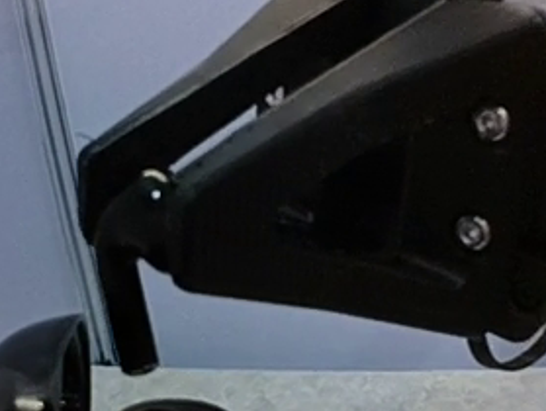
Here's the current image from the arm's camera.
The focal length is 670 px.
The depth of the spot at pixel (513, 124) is 116 millimeters.
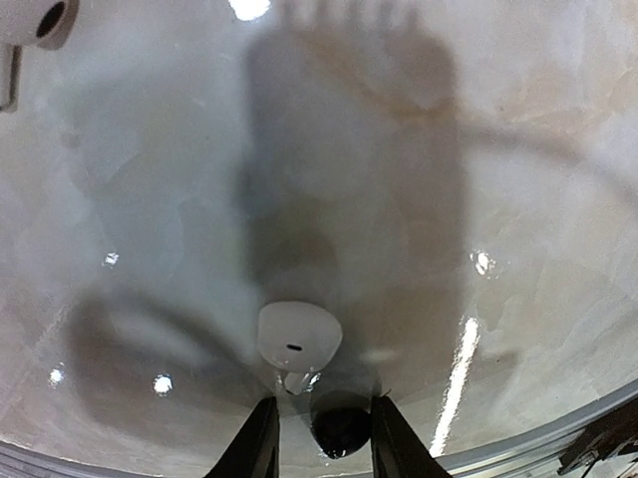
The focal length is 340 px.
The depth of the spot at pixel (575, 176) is 63 millimeters.
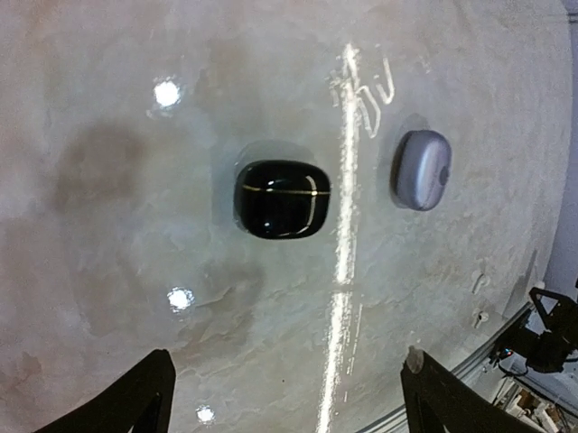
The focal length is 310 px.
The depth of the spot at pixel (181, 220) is 164 millimeters.
